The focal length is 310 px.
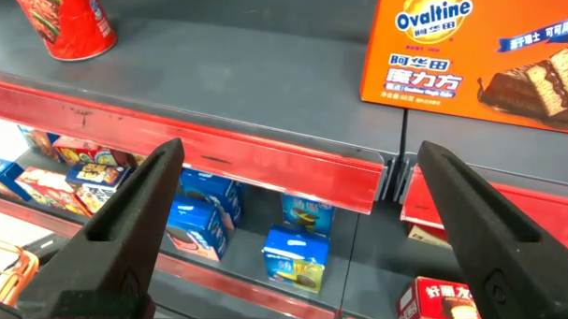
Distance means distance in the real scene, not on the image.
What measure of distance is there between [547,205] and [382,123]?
4.53 inches

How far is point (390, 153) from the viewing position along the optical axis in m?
0.22

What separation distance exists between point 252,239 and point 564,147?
554 mm

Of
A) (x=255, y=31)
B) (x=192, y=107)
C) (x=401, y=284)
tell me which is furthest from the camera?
(x=401, y=284)

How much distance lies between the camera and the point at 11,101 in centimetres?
30.1

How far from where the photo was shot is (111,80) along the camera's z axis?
0.946 ft

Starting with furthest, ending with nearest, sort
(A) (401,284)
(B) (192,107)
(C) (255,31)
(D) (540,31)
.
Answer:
(A) (401,284)
(C) (255,31)
(B) (192,107)
(D) (540,31)

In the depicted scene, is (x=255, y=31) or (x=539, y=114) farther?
(x=255, y=31)

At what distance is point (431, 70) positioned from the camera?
0.21m

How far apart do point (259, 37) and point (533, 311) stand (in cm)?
32.0

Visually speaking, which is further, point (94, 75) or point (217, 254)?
point (217, 254)

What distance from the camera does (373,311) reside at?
1.820 feet

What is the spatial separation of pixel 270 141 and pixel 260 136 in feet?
0.04

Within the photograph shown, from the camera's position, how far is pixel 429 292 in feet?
1.49

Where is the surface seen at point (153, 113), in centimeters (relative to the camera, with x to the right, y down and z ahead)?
(-11.3, -4.0, 26.4)

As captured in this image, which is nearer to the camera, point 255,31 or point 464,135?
point 464,135

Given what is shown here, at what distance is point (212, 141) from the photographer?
0.814ft

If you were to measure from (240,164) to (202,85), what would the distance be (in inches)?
3.36

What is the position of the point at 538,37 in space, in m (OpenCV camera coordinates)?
(0.150, -0.072, 0.179)

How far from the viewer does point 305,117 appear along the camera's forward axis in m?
0.24

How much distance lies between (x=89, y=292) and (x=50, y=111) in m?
0.30

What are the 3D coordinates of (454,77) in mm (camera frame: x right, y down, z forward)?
(118, -57, 211)

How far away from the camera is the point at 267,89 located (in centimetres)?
27.0
